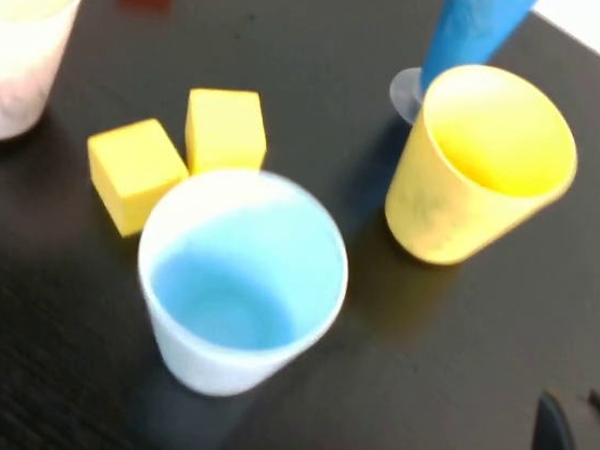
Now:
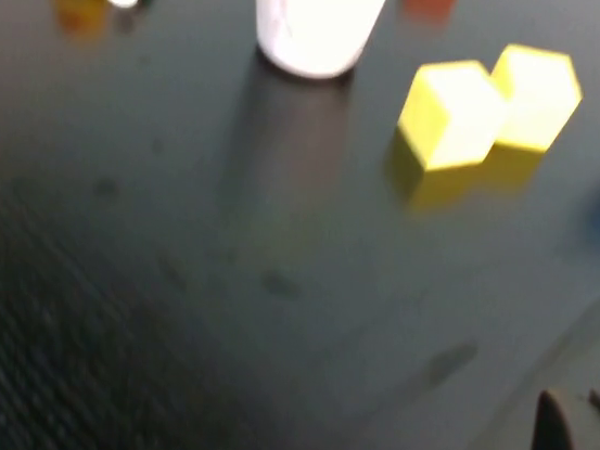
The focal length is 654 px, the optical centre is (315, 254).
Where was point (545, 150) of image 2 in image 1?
hidden
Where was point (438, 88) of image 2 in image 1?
[107, 163]
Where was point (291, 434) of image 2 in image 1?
out of view
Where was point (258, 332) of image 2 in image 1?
out of view
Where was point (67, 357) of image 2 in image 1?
out of view
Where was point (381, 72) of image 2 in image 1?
[74, 117]
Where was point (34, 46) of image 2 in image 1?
out of view
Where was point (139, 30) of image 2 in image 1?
out of view
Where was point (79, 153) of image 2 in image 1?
out of view
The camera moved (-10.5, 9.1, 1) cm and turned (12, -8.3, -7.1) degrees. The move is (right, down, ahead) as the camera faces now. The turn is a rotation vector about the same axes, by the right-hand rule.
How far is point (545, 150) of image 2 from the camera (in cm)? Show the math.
In image 1: hidden, so can't triangulate
Estimated depth ≈ 33.8 cm
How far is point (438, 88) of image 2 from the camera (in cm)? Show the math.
In image 1: (107, 163)
Lens distortion: small
Corrected for the turn = (107, 163) rotated by (-12, 8.3, 7.1) degrees = (213, 283)
Disparity in x = 213 - 438 = -225 px
Pixels from centre = 213 - 315 = -102 px
Depth = (focal length · move right - pixels from centre · move ahead) / disparity = (654 · (-10.5) - (-102) · 1) / (-225) = (-6867 - (-102)) / (-225) = -6765 / (-225) = 30.1 cm
